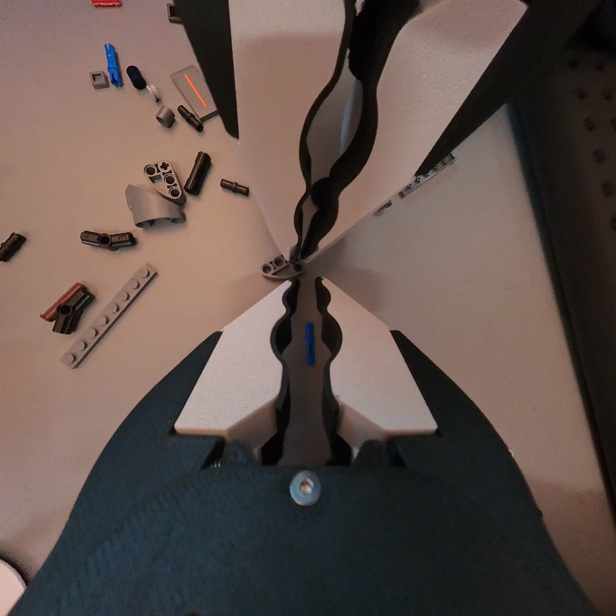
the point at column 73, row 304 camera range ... 5.2 in
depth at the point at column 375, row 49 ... 2.5 in
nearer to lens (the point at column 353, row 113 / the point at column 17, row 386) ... the point at column 353, row 113
